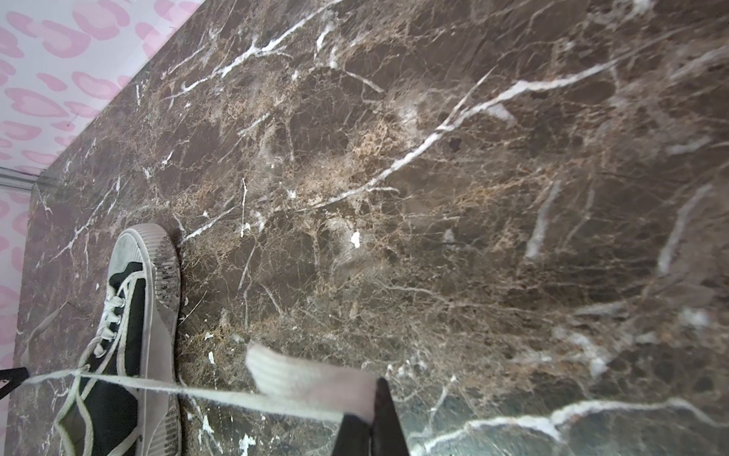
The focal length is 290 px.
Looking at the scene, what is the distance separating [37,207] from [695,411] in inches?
38.67

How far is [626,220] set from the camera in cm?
13.6

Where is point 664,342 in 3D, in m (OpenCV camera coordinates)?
(0.135, 0.048, 0.124)

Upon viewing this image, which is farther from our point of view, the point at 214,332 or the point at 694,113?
the point at 214,332

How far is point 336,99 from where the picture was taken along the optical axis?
238 mm

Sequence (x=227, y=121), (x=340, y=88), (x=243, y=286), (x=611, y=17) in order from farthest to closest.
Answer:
1. (x=227, y=121)
2. (x=243, y=286)
3. (x=340, y=88)
4. (x=611, y=17)

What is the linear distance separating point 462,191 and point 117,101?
58.0 cm

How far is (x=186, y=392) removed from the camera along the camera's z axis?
0.28 metres

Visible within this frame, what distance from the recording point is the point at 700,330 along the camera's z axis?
11.9 centimetres

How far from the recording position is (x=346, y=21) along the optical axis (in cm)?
24.4

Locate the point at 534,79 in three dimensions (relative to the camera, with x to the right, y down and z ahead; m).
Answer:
(0.099, -0.081, 0.165)

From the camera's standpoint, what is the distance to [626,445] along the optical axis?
0.13 m

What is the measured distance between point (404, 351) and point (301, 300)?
0.09 meters

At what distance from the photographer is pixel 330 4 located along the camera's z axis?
10.13 inches

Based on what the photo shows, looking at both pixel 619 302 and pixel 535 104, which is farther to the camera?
pixel 535 104

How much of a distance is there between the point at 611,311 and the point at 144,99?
1.874ft

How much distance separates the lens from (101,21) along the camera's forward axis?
41.5 centimetres

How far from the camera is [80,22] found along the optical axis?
0.41 meters

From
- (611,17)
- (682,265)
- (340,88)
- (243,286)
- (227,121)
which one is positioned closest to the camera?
(682,265)

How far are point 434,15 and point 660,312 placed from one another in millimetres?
211

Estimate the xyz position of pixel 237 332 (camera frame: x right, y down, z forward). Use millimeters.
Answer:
(-117, 90, 263)

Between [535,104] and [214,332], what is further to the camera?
[214,332]

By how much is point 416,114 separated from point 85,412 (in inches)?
13.76
